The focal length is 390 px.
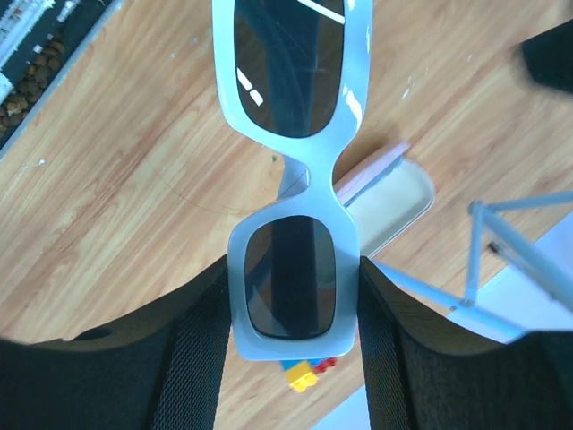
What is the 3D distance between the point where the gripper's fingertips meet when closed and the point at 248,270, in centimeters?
2.5

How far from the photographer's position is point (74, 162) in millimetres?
270

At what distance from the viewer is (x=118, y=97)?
0.253 meters

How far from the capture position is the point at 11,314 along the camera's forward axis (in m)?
0.329

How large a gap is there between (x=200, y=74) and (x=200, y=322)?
0.209 meters

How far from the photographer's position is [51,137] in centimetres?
25.4

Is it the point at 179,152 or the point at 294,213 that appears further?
the point at 179,152

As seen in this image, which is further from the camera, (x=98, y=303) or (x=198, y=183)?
(x=98, y=303)

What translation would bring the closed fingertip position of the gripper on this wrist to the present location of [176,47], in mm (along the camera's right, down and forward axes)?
(-73, -125, 98)

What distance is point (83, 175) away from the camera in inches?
10.94

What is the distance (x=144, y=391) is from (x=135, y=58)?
22.8 cm

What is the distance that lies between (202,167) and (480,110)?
29.2cm

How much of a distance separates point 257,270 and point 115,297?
280 millimetres

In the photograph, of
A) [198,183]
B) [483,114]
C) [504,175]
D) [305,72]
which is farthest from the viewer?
[504,175]

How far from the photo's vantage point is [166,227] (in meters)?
0.333

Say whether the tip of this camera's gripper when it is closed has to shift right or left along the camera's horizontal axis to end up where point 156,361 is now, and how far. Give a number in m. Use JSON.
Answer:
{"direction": "left", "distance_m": 0.027}

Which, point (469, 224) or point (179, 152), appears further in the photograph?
point (469, 224)

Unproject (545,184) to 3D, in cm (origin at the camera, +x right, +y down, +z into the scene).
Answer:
(38.7, -4.5, 54.7)

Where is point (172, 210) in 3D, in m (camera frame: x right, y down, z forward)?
(-0.094, -0.003, 0.325)

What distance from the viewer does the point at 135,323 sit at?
8.4 cm

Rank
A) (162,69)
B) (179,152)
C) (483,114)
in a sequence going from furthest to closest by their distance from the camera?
(483,114) > (179,152) > (162,69)

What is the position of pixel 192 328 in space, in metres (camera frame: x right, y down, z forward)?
(-0.022, 0.026, 0.092)

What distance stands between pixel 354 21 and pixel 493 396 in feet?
0.339

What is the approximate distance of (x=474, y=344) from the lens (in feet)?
0.210

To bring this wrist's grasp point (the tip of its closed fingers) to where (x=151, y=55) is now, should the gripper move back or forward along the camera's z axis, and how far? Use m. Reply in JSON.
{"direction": "forward", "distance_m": 0.096}

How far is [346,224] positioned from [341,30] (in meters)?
0.059

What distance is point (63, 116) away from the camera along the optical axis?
0.248m
